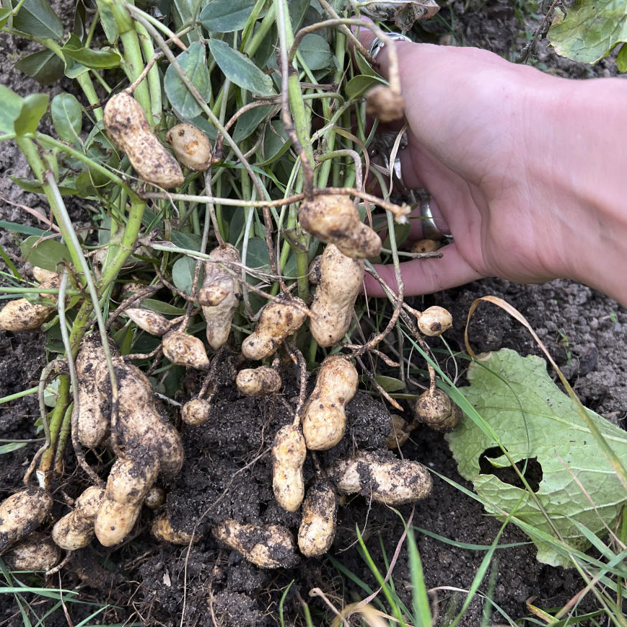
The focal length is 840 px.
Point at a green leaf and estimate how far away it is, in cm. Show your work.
Location: (194, 75)
Edges: (182, 119), (195, 43)
Apparent span = √((195 - 182)² + (119 - 43)²) = 77 px
Actual span ≈ 3.0 cm
Depth = focal length · actual span / apparent span = 840 · 3.0 / 77 = 32.7 cm
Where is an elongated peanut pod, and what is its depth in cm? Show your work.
Location: (335, 296)
Edges: (324, 347), (343, 255)
Apparent span = √((343 - 324)² + (347 - 255)²) = 94 px
Actual span ≈ 3.8 cm
Depth = focal length · actual span / apparent span = 840 · 3.8 / 94 = 34.0 cm
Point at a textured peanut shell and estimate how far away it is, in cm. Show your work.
Location: (214, 297)
Edges: (215, 350), (225, 244)
Apparent span = √((225 - 215)² + (350 - 244)²) = 106 px
Actual span ≈ 4.2 cm
Depth = focal length · actual span / apparent span = 840 · 4.2 / 106 = 33.3 cm
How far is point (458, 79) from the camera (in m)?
0.367
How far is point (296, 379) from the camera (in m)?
0.367
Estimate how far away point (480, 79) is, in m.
0.366
